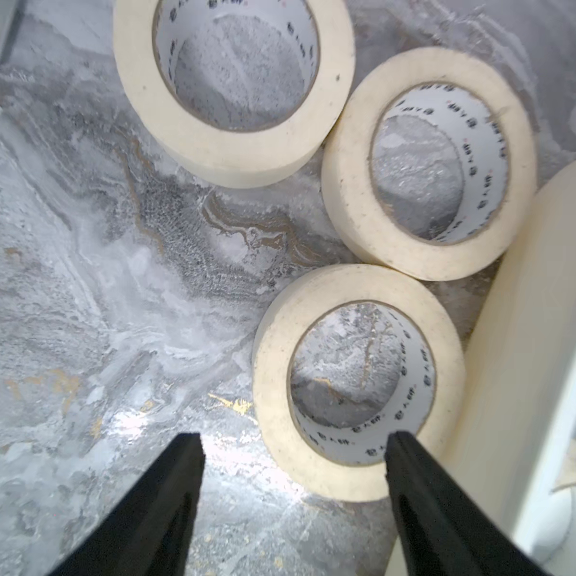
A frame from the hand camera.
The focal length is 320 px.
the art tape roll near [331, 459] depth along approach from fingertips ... 4 centimetres
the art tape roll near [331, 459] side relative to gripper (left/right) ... Right
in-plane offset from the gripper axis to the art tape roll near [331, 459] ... Right by 2 centimetres, down by 7 centimetres
